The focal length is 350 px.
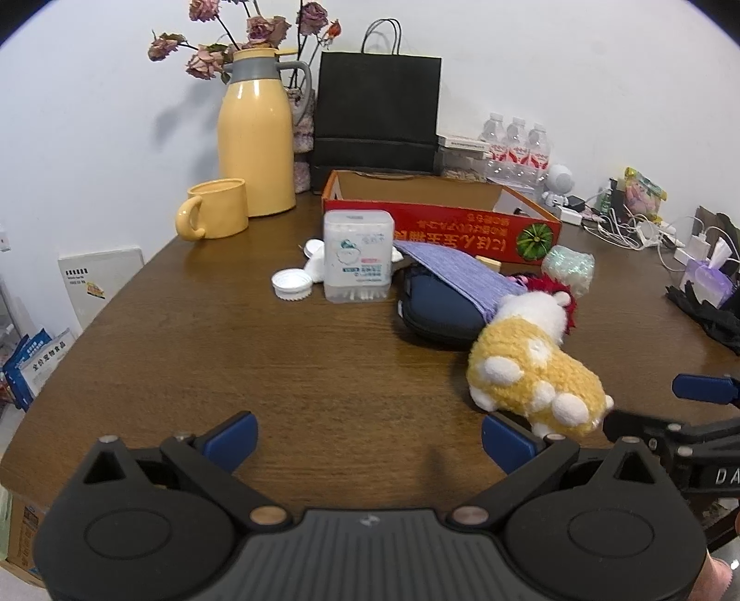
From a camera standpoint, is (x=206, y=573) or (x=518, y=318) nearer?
(x=206, y=573)

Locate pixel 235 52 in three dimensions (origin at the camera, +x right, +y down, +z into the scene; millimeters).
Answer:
(-227, -470, 395)

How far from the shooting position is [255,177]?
506 mm

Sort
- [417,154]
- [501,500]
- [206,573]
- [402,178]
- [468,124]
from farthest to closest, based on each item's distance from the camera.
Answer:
[468,124], [417,154], [402,178], [501,500], [206,573]

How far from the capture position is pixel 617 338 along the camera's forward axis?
310 mm

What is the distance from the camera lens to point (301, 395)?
232 millimetres

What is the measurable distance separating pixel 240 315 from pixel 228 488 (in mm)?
261

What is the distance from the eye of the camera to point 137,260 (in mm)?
842

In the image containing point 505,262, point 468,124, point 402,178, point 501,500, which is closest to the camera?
point 501,500

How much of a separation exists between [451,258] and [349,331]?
13.5 centimetres

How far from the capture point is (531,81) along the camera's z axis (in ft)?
1.998

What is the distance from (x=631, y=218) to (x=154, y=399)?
3.581 feet

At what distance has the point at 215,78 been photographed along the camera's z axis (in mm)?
590

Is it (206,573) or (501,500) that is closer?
(206,573)

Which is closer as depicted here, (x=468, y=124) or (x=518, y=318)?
(x=518, y=318)

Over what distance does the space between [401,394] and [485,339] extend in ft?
0.230

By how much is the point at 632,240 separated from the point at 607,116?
368 mm

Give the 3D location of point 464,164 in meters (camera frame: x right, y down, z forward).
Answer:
(0.199, -0.362, 0.651)

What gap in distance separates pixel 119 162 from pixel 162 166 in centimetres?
15.7

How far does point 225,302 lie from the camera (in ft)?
1.067

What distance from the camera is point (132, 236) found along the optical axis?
80.4 cm

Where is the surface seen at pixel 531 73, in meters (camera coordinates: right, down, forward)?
(0.396, -0.644, 0.596)

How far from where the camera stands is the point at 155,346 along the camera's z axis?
0.263m
